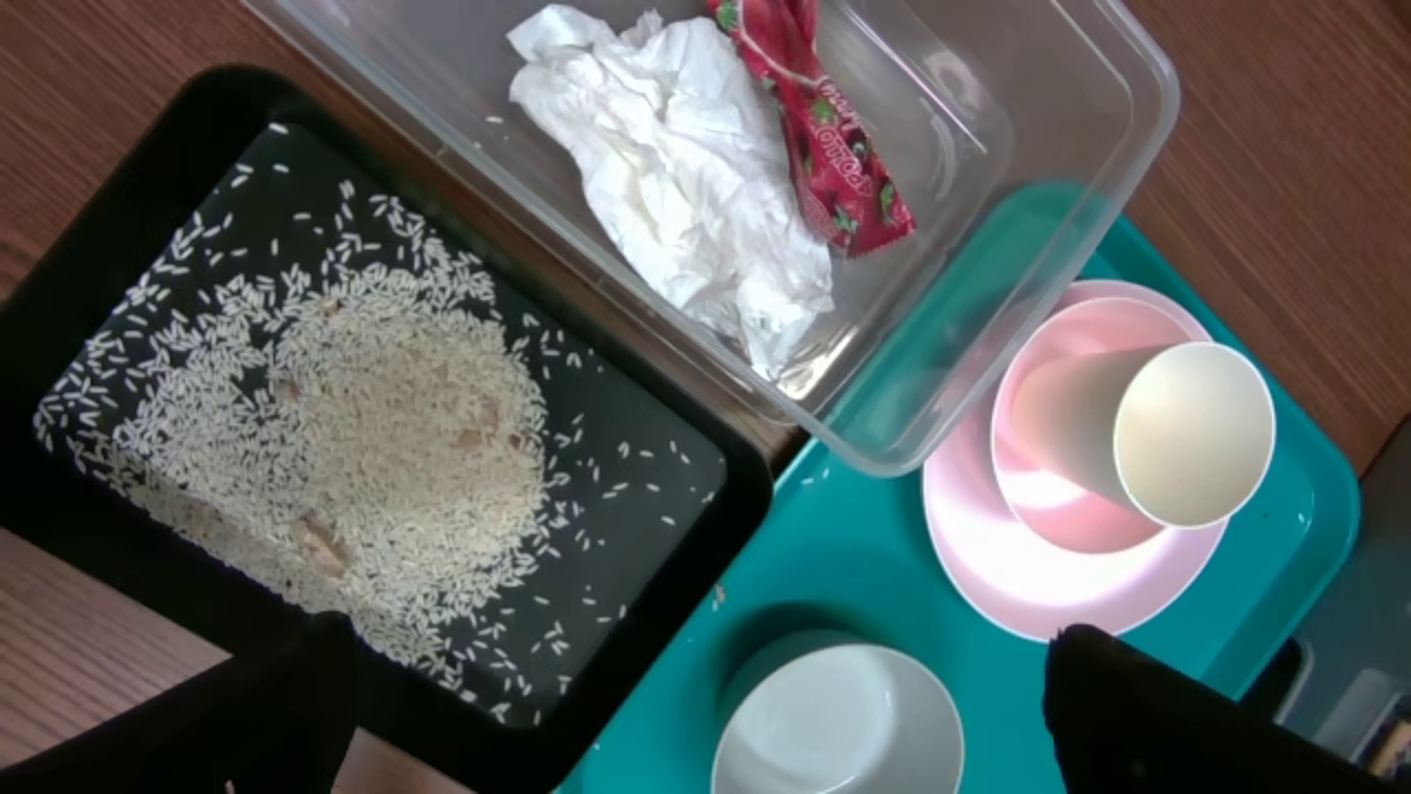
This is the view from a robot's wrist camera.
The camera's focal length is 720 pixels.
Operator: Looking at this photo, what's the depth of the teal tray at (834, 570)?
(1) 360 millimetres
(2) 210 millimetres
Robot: 1
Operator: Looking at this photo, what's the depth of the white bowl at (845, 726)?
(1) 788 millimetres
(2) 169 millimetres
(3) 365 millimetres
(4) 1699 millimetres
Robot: 3
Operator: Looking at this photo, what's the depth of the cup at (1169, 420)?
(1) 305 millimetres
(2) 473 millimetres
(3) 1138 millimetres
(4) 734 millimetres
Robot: 1
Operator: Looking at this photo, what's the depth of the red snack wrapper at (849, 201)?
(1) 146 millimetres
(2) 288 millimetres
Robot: 2
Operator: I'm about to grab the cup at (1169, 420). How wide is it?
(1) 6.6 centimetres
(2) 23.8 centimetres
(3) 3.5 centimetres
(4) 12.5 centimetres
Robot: 1
